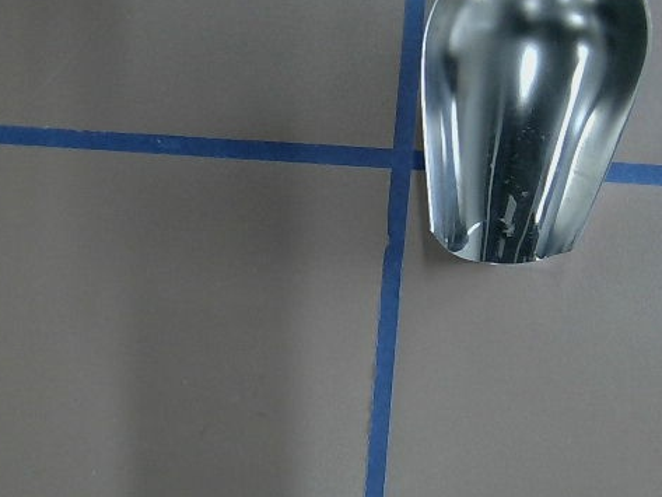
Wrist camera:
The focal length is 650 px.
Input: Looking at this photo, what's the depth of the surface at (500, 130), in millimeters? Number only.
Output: 305
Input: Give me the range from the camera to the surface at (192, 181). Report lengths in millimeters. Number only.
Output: 339
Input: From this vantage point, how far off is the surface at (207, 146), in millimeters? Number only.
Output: 338
